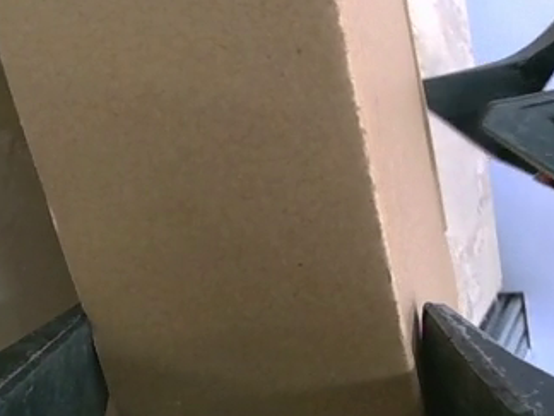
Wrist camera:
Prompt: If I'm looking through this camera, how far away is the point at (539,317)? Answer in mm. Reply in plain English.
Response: 800 mm, roughly.

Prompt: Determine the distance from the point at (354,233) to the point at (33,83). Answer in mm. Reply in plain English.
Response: 61 mm

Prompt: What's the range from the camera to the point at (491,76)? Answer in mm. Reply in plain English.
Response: 392 mm from the camera.

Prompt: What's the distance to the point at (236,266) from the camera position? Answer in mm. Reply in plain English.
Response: I'd estimate 117 mm.

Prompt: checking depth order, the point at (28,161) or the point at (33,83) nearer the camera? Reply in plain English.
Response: Pretty sure it's the point at (33,83).

